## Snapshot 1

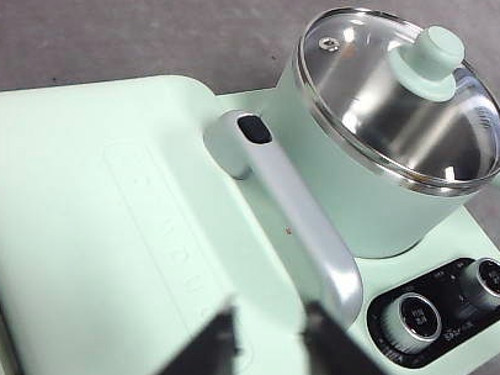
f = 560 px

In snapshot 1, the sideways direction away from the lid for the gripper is left.
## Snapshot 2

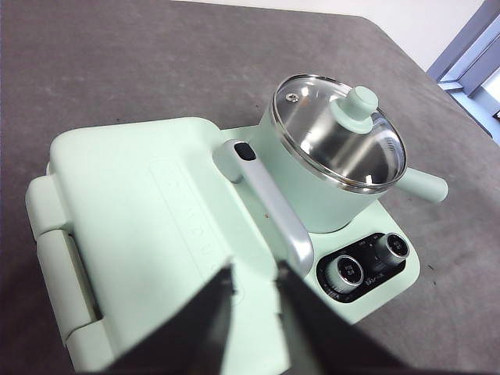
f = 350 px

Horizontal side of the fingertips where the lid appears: right
